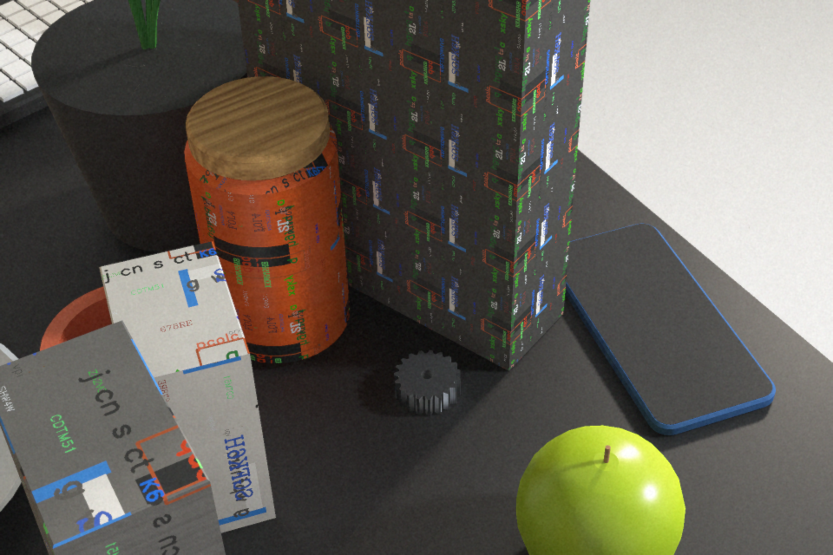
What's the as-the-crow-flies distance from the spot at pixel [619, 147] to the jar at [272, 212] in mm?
About 1551 millimeters apart.
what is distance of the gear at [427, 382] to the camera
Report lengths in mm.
It's about 711 millimeters away.
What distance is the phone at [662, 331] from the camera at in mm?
Depth: 743 millimeters.
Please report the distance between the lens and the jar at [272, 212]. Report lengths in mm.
Maybe 656 millimeters.
